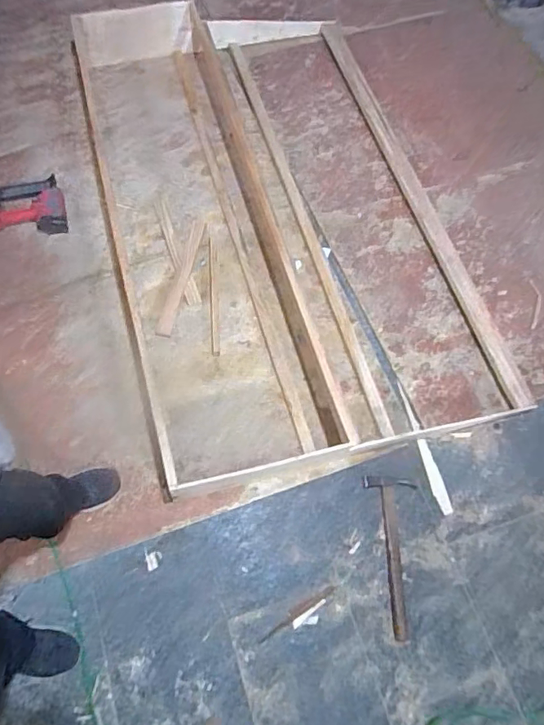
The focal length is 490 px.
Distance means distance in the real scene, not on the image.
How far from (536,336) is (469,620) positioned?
89.1 cm

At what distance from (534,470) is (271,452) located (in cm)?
78.9

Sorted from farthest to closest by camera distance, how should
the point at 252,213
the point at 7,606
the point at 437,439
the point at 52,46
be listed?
the point at 52,46 > the point at 252,213 > the point at 437,439 > the point at 7,606

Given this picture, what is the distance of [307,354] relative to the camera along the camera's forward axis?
1520mm

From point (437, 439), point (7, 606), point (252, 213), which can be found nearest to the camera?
point (7, 606)

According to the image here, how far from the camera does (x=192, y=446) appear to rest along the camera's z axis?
1.339 metres

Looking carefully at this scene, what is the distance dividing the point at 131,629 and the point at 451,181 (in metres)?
1.812

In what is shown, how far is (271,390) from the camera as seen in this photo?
4.803 feet

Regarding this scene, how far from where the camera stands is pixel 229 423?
4.582ft

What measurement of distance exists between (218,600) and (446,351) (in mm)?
995

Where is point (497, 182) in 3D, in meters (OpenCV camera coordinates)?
(0.820, -0.691, 1.922)

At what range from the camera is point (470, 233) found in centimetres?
183.1

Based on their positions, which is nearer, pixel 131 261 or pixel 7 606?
pixel 7 606

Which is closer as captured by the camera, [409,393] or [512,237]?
[409,393]

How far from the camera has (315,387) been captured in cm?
147.7

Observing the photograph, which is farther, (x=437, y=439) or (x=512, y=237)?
(x=512, y=237)

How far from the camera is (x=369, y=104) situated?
1982 millimetres

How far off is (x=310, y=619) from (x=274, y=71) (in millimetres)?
2106

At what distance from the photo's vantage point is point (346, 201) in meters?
1.810

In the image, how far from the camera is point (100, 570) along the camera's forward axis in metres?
1.225

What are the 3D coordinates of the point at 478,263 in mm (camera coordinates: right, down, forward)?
(690, -359, 1778)

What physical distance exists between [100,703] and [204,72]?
208.7 cm

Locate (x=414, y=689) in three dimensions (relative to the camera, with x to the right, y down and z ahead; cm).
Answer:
(32.7, 78.1, 126.4)
